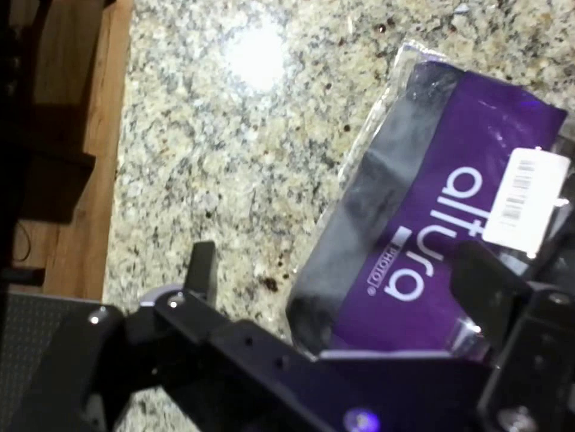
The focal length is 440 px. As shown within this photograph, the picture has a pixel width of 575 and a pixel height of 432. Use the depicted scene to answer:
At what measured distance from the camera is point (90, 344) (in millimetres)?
94

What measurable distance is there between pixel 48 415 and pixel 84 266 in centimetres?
128.7

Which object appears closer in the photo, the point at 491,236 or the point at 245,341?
the point at 245,341

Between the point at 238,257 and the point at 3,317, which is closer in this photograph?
the point at 238,257

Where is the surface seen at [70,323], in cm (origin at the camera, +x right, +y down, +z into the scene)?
(-5.1, 2.5, 10.1)

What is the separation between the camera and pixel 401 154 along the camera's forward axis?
0.883 feet

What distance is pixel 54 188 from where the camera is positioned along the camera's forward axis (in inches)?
50.07

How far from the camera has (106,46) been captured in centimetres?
127.9

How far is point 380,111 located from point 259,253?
0.128m

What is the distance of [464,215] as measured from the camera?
24.1cm

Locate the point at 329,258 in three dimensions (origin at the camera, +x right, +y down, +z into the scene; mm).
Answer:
(26, 26, 271)

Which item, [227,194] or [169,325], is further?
[227,194]

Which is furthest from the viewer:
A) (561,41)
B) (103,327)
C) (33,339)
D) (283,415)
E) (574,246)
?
(33,339)

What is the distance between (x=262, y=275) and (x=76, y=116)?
1.198 metres

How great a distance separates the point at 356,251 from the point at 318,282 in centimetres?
3.0

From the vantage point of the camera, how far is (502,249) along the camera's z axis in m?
0.230

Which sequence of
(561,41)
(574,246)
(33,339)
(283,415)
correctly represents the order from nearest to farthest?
(283,415)
(574,246)
(561,41)
(33,339)

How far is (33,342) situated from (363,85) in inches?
51.12

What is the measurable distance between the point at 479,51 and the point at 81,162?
1.166m

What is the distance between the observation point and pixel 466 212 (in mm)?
241

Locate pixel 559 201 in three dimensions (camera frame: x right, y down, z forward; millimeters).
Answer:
(132, -7, 225)

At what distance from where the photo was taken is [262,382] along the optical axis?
0.262 feet

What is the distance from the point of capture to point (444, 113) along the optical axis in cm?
25.9
